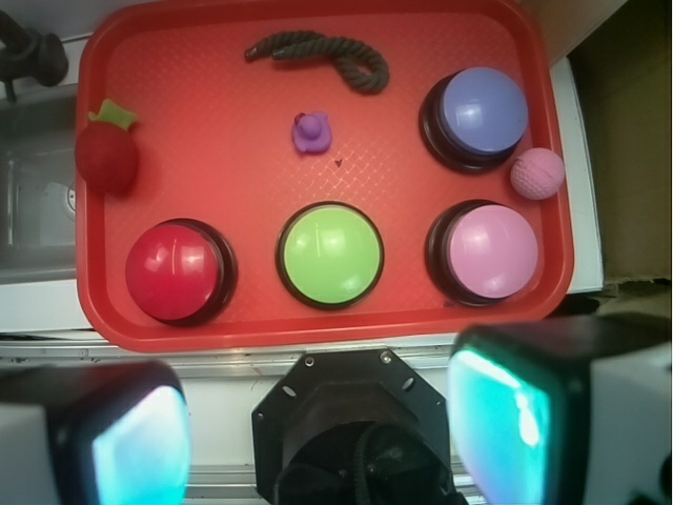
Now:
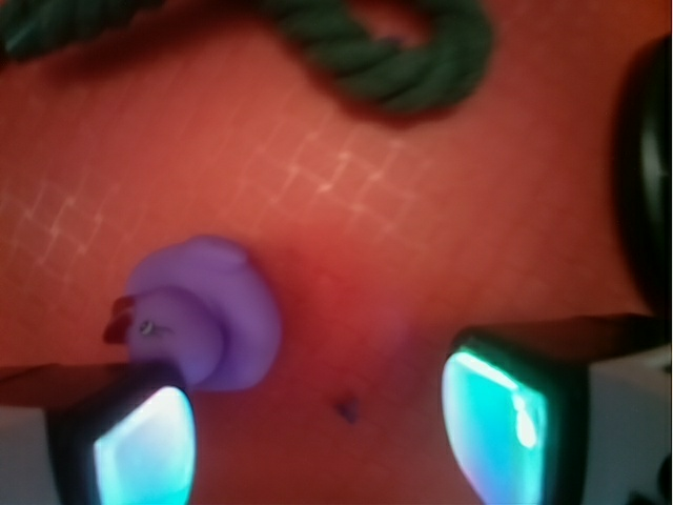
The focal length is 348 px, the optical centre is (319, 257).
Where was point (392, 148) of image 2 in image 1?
[361, 99]
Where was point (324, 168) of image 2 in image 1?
[343, 102]
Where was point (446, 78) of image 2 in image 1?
[376, 83]
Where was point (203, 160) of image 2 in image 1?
[312, 95]
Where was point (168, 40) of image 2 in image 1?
[307, 65]
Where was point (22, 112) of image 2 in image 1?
[262, 74]
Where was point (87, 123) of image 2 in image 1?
[282, 81]
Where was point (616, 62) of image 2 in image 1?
[428, 84]
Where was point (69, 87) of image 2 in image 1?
[278, 71]
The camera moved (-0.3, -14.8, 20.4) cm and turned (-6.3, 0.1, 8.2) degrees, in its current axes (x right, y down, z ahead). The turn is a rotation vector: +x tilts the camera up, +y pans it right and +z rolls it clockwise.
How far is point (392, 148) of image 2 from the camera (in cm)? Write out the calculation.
In image 1: (361, 99)
Lens distortion: small
With the camera's turn undone = (361, 99) rotated by (6.3, -0.1, -8.2) degrees = (336, 46)
Disparity in y = 46 − 148 = -102 px
Pixels from centre = 46 − 257 = -211 px
Depth = (focal length × move down − pixels from centre × move ahead) / disparity = (348 × (-14.8) − (-211) × 20.4) / (-102) = (-5150.4 − (-4304.4)) / (-102) = -846 / (-102) = 8.3 cm
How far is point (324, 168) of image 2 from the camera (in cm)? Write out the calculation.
In image 1: (343, 102)
Lens distortion: small
With the camera's turn undone = (343, 102) rotated by (6.3, -0.1, -8.2) degrees = (317, 52)
Disparity in y = 52 − 168 = -116 px
Pixels from centre = 52 − 257 = -205 px
Depth = (focal length × move down − pixels from centre × move ahead) / disparity = (348 × (-14.8) − (-205) × 20.4) / (-116) = (-5150.4 − (-4182)) / (-116) = -968.4 / (-116) = 8.3 cm
